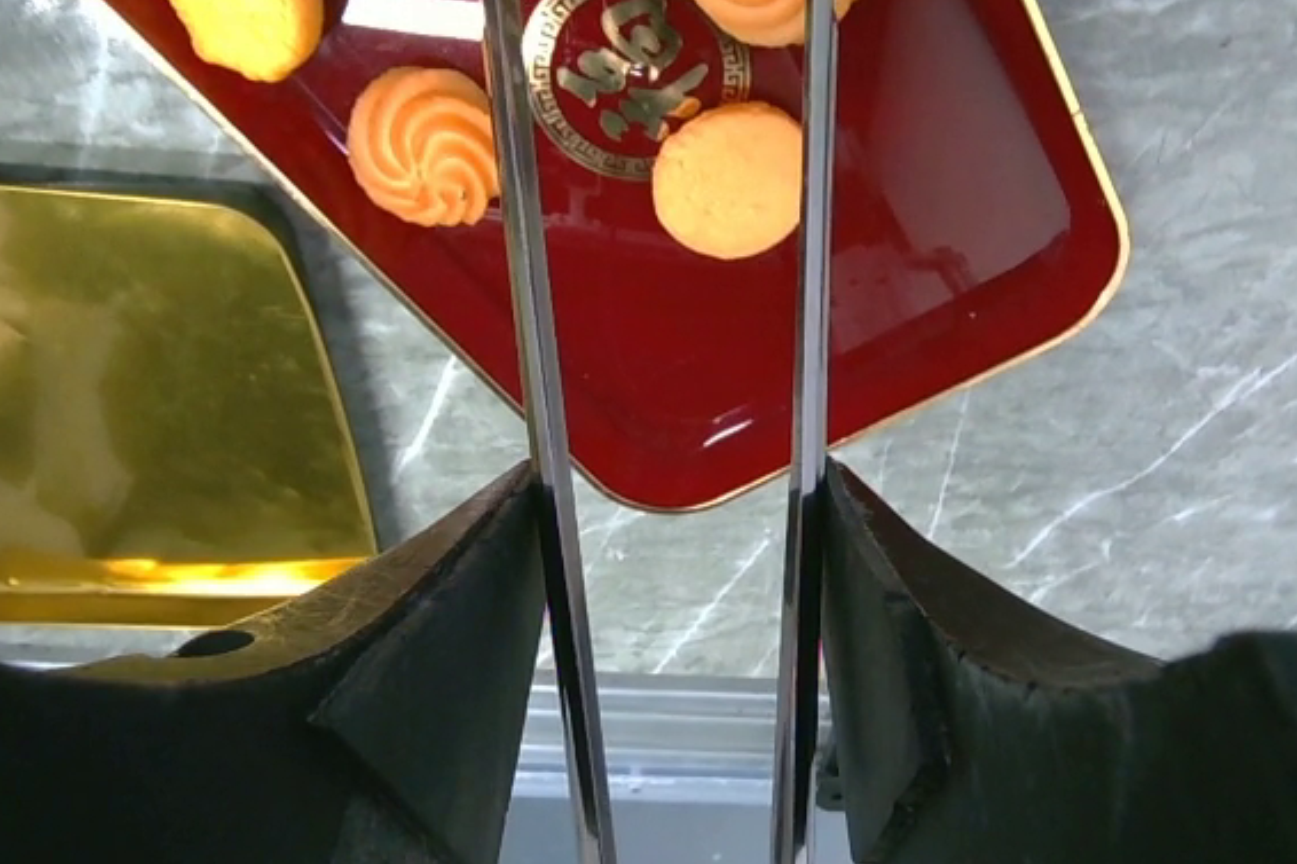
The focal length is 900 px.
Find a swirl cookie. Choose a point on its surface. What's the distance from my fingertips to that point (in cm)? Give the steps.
Where the fingertips would meet: at (679, 480), depth ≈ 14.9 cm
Swirl cookie: at (422, 145), depth ≈ 21.5 cm
Forward = object depth − fingertip depth = 21.5 − 14.9 = 6.6 cm
Right of the fingertips ≈ -6.4 cm
Down from the fingertips ≈ -7.2 cm
Straight-line distance = √(forward² + right² + down²) = √(6.6² + (-6.4)² + (-7.2)²) = 11.7 cm
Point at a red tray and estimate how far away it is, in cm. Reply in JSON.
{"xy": [977, 223], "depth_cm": 24.7}
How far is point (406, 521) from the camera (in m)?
0.316
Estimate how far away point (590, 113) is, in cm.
22.4
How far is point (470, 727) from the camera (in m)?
0.100
